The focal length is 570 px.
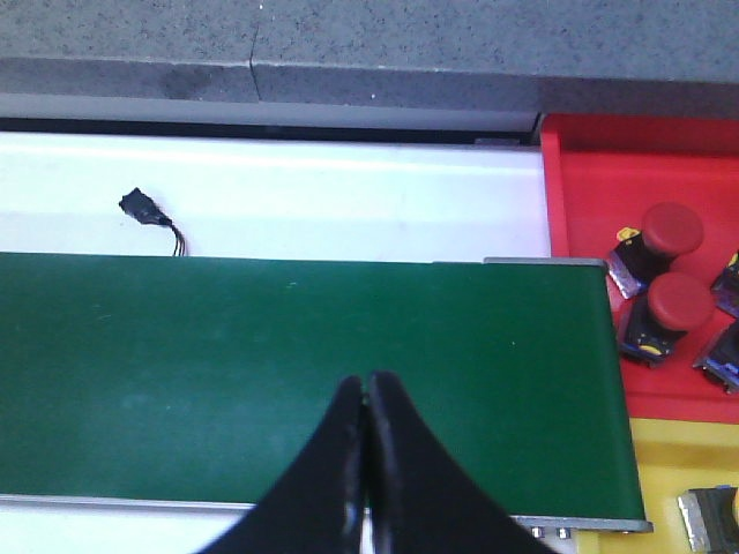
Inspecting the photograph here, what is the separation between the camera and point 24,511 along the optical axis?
371 millimetres

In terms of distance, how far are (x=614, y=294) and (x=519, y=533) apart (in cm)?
40.0

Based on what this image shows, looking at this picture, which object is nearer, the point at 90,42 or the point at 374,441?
the point at 374,441

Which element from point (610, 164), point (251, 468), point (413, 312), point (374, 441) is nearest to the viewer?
point (374, 441)

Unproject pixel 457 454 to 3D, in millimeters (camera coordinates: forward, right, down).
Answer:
(314, 51, 105)

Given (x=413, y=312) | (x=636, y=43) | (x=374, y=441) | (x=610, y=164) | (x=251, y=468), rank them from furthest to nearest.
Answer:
(x=610, y=164), (x=636, y=43), (x=413, y=312), (x=251, y=468), (x=374, y=441)

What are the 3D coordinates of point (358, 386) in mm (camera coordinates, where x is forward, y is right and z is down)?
(107, -1, 23)

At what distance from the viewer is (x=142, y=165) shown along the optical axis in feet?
1.615

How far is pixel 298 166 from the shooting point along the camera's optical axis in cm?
48.9

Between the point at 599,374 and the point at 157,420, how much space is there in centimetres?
25.5

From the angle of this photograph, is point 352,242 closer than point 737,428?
No

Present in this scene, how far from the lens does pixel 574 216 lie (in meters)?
0.458

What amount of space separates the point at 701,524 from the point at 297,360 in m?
0.255

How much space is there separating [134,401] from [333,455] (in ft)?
0.933

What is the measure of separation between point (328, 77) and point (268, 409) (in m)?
0.242

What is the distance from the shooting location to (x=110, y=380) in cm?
33.6

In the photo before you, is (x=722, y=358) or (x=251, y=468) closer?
(x=251, y=468)

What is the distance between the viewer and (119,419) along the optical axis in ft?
1.068

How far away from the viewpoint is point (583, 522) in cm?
29.6

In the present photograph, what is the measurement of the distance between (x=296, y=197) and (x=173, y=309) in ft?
0.517

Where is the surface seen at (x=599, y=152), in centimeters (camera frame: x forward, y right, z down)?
(48.5, 19.8, -9.4)

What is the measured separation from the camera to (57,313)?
1.168 feet

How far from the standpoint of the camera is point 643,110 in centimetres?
43.1
